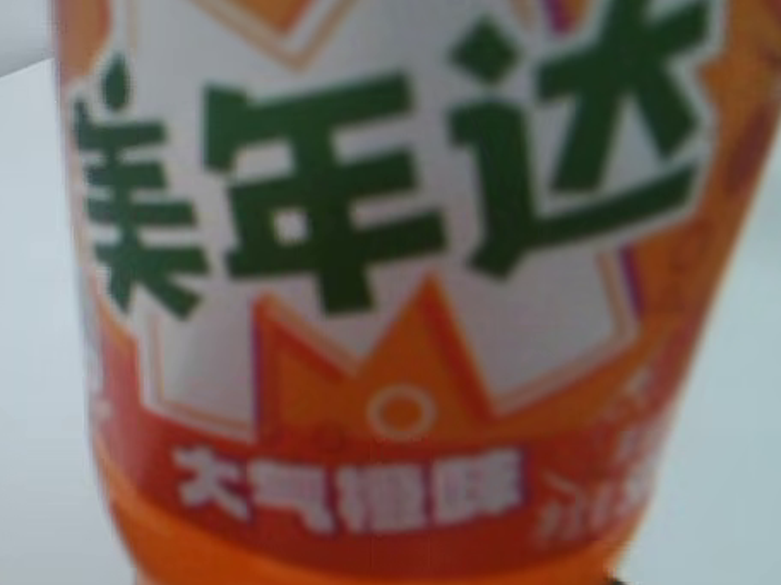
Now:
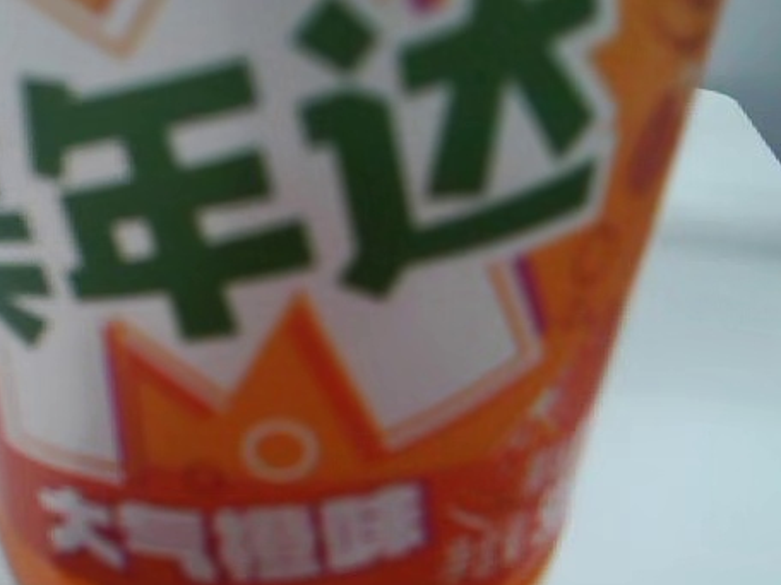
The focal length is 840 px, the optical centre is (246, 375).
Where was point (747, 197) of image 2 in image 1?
out of view
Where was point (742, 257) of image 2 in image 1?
out of view
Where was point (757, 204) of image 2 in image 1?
out of view
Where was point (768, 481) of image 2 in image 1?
out of view
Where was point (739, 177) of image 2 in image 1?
out of view
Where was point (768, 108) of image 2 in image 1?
out of view
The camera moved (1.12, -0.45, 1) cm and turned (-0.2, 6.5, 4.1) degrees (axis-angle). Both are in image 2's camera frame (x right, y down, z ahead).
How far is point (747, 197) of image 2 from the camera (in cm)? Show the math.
In image 1: out of view, so can't triangulate
Depth ≈ 33.8 cm
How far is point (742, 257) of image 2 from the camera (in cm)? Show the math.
In image 1: out of view, so can't triangulate
Depth ≈ 29.8 cm
